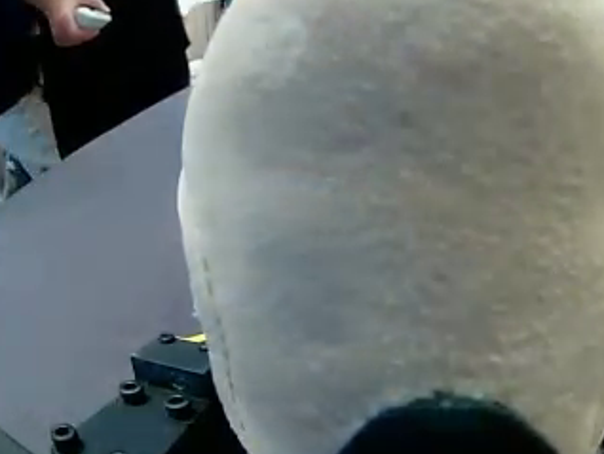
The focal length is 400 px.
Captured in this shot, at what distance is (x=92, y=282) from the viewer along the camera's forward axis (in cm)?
20.4

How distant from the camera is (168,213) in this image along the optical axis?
0.26 meters

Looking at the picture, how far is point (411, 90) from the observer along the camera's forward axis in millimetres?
42

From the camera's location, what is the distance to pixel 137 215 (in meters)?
0.27

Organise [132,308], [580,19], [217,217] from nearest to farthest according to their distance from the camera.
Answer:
[580,19] < [217,217] < [132,308]

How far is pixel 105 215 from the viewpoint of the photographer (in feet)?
0.90

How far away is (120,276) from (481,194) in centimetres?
20.7

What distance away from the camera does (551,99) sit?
0.04 m

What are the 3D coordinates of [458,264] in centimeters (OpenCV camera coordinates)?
(1.8, 0.5, 4.4)

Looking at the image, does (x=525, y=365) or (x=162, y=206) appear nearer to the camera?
(x=525, y=365)

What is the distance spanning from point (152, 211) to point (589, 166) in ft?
0.88

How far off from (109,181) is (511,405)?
0.36m

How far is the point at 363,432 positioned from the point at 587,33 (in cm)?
6.0

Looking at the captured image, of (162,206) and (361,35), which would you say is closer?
(361,35)

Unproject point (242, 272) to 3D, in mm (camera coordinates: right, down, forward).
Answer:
(-8, 6, 55)

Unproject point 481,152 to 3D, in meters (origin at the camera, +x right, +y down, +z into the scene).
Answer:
(0.020, -0.008, 0.041)

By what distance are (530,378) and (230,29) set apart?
6.3 centimetres

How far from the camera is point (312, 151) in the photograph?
0.05 metres

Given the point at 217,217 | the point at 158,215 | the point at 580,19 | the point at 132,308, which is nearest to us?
the point at 580,19

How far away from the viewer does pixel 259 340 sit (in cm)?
5.6

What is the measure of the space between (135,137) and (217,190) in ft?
1.47

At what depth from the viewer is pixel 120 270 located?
0.21 m
